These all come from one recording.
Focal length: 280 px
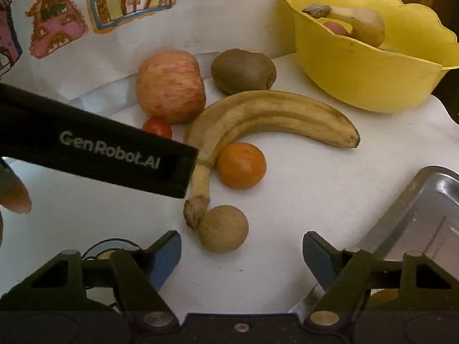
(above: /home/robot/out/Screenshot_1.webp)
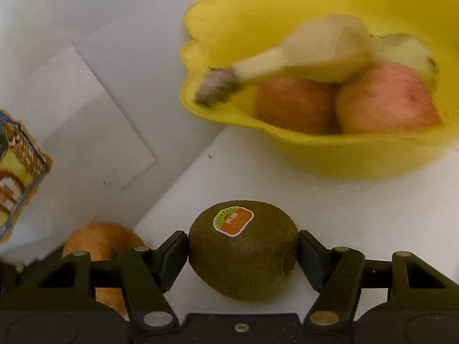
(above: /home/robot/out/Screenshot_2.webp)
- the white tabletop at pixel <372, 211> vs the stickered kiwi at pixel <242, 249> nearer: The stickered kiwi
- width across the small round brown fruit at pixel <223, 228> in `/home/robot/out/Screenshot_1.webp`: 3.0 centimetres
